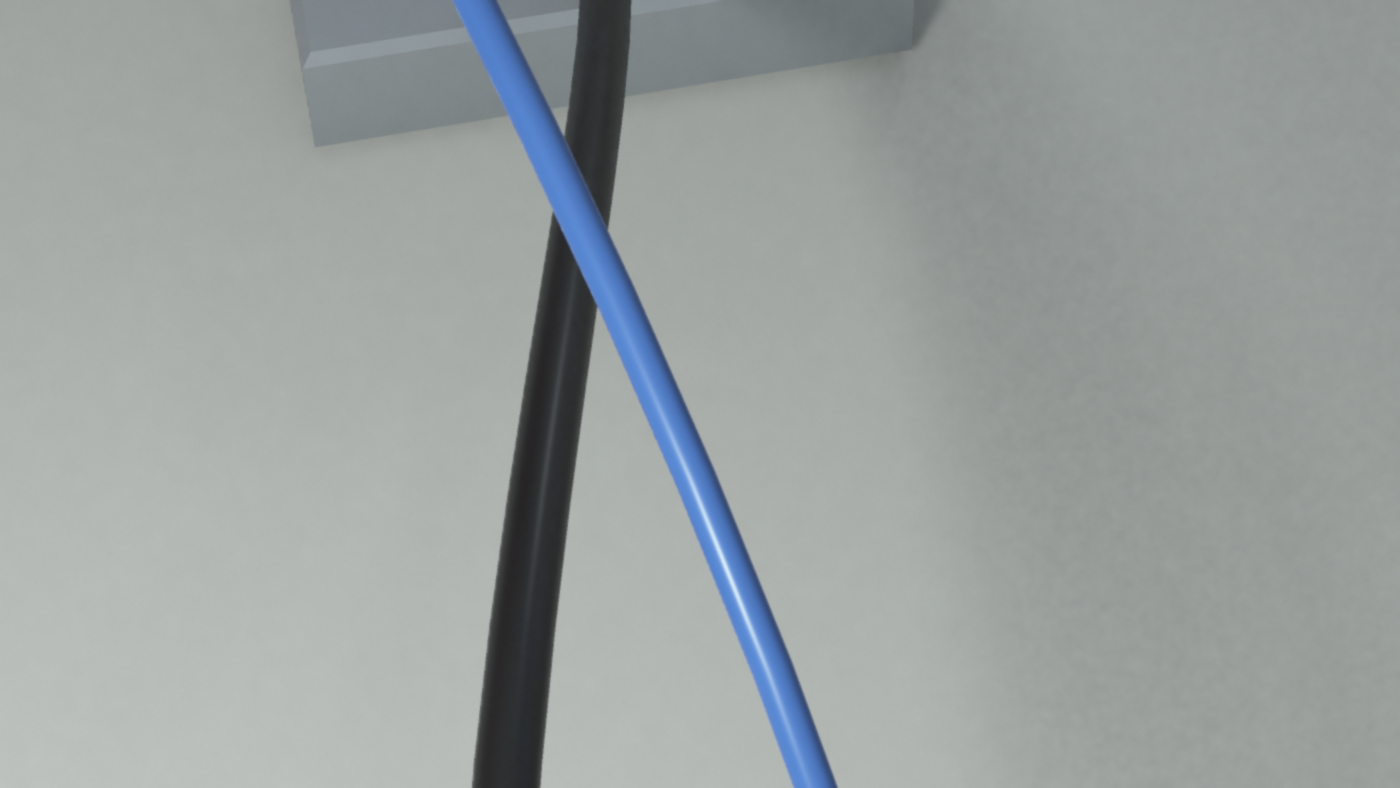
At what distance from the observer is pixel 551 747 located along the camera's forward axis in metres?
0.77

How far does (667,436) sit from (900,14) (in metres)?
0.28

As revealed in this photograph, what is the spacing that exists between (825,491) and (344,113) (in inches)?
4.62

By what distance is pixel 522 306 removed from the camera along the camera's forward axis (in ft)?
2.67

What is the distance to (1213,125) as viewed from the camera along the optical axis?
32.73 inches

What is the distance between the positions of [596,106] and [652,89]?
0.497 feet

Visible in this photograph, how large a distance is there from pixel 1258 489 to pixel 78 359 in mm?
217

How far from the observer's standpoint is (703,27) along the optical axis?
820 mm

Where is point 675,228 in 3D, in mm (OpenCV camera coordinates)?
(-5, -31, 821)

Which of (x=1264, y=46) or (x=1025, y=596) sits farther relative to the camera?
(x=1264, y=46)

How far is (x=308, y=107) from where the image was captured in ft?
2.69

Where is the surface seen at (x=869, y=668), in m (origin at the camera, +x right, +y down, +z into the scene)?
(0.030, 0.048, 0.773)

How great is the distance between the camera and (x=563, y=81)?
32.53 inches

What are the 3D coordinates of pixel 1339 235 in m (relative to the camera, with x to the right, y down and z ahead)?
(0.119, -0.030, 0.818)

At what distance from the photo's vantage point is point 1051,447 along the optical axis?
0.80 m

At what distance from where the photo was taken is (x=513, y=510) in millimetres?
590

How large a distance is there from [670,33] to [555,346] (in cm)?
21.0

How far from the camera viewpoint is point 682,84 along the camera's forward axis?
834 mm
